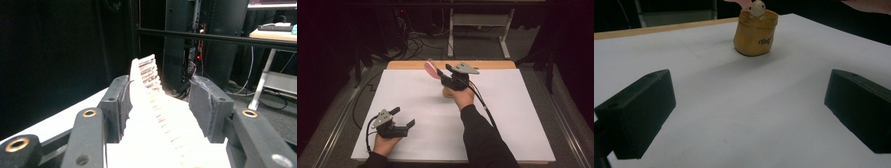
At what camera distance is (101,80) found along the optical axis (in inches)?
51.43

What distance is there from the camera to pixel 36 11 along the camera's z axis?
0.84 m

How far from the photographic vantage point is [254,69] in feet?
5.06

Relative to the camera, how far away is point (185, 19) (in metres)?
1.34

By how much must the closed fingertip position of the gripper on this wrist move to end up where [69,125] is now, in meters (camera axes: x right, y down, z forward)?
(-0.198, 0.094, 0.252)

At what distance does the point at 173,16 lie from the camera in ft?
4.41

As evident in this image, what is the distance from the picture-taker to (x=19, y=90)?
0.89 metres

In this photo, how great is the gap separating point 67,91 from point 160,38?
0.85 m

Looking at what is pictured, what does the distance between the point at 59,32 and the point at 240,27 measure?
4.462 feet

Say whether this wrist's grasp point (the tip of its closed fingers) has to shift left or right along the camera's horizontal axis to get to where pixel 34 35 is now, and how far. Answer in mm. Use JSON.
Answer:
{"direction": "left", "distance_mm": 661}

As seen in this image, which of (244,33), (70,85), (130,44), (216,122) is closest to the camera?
(216,122)

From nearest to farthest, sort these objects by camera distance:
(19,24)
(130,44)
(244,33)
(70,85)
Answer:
1. (19,24)
2. (70,85)
3. (130,44)
4. (244,33)

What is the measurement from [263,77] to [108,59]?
4.391 feet

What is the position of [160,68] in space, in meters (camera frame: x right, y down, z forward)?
(0.114, -0.144, 1.463)

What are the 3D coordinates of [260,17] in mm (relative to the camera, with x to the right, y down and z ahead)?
(1121, -665, 1501)

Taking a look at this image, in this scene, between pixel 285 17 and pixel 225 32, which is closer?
pixel 285 17

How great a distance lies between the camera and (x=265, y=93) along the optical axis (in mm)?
1697

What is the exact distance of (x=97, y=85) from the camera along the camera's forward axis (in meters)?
1.30

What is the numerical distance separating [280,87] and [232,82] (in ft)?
1.91

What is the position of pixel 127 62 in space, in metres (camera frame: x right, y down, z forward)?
(-0.197, -0.207, 1.477)

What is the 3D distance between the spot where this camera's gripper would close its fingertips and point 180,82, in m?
1.60

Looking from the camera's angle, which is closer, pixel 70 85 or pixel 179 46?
pixel 70 85

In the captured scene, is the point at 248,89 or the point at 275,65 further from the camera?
the point at 248,89

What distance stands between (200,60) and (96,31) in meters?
1.29

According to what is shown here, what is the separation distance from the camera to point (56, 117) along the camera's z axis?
0.39 metres

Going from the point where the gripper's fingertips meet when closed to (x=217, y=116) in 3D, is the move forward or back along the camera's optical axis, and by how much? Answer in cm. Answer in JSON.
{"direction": "back", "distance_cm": 3.7}

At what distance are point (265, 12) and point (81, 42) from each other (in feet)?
5.58
